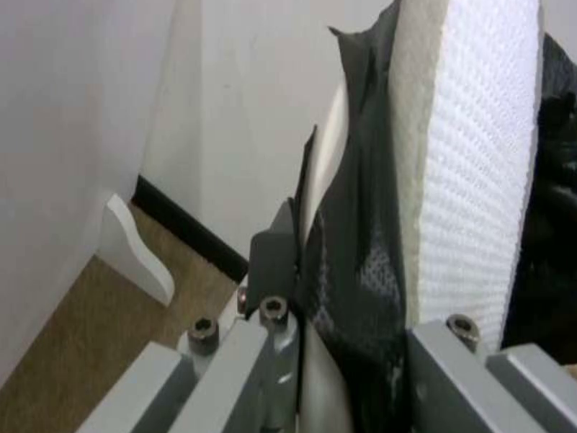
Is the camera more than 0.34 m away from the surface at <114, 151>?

yep

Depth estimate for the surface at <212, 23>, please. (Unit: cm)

The camera is 45.0 cm from the surface at <212, 23>.

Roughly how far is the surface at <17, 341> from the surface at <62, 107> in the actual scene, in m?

Around 0.257 m.

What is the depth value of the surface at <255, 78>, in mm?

The camera is 470 mm from the surface at <255, 78>.

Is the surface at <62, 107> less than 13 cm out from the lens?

nope

